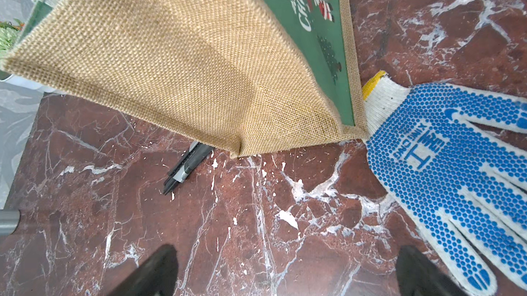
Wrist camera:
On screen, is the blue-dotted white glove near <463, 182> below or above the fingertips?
above
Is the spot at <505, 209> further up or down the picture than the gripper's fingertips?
up
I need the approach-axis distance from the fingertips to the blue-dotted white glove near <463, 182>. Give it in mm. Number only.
117
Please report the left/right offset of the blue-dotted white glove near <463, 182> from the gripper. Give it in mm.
166 right
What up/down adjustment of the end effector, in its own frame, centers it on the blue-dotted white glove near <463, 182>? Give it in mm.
66 down
